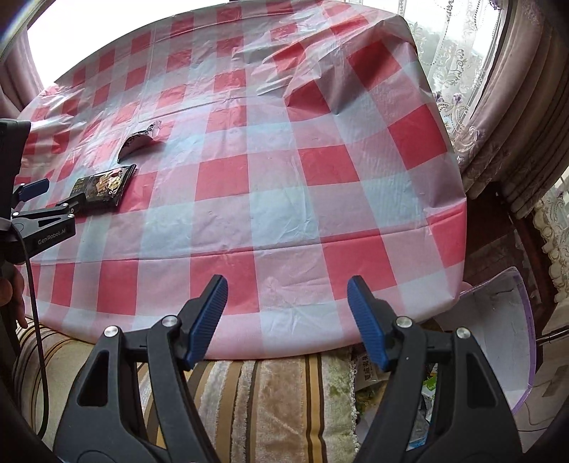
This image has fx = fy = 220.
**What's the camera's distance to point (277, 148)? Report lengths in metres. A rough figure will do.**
0.24 m.

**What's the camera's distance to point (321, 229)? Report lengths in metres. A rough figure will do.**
0.19 m.

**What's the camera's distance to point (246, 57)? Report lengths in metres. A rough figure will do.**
0.32 m.

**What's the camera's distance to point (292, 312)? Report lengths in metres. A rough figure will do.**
0.15 m.

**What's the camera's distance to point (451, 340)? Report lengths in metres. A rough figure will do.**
0.06 m.

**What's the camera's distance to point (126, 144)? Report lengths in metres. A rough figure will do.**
0.23 m.

